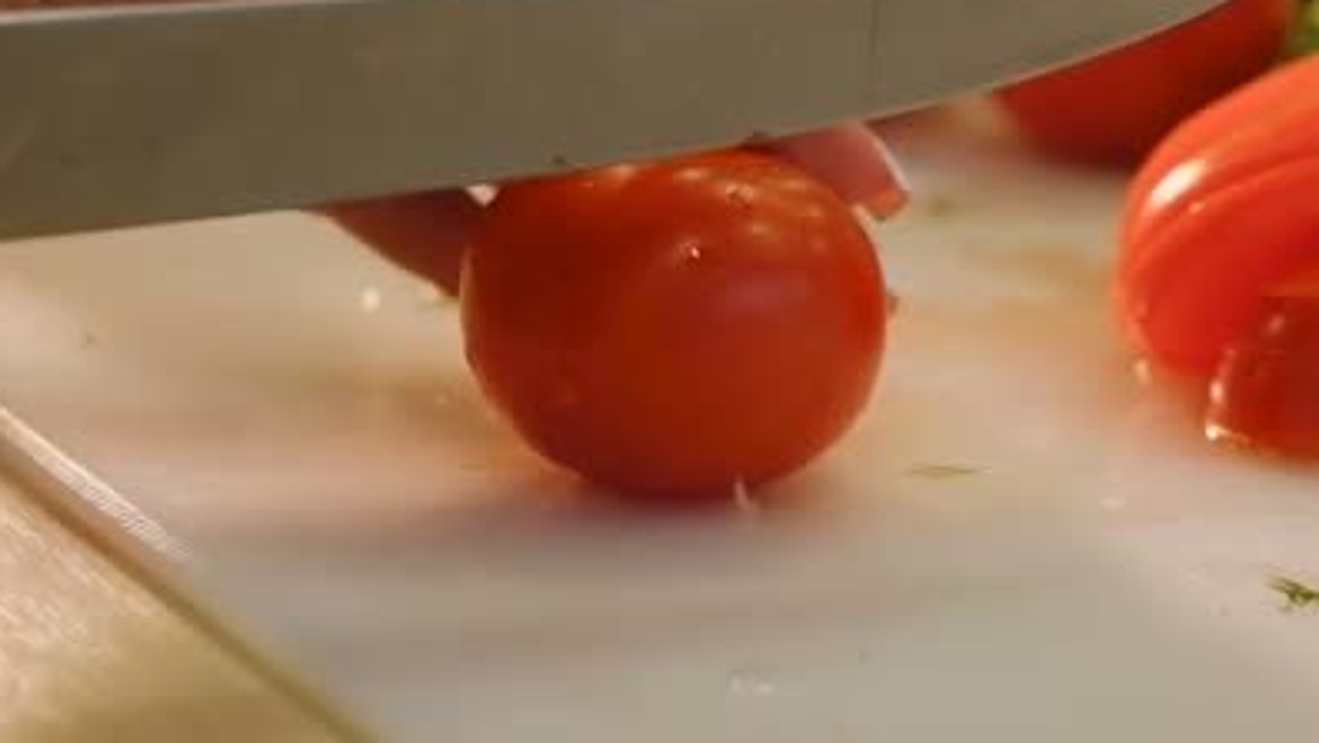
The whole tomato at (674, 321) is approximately 2.0 inches in width.
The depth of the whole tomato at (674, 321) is 22.4 inches.
